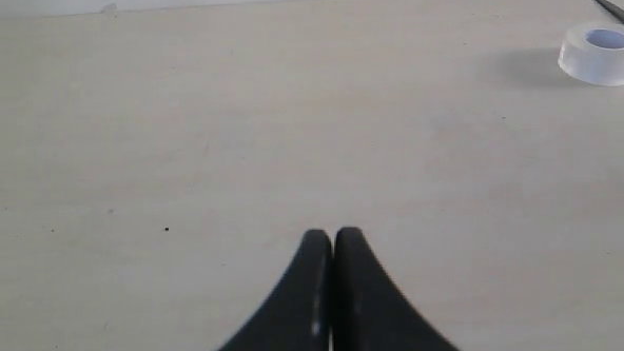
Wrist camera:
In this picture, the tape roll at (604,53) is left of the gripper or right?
right

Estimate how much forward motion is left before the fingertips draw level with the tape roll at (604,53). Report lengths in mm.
360

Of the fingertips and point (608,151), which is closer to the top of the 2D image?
point (608,151)

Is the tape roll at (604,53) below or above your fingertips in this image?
above

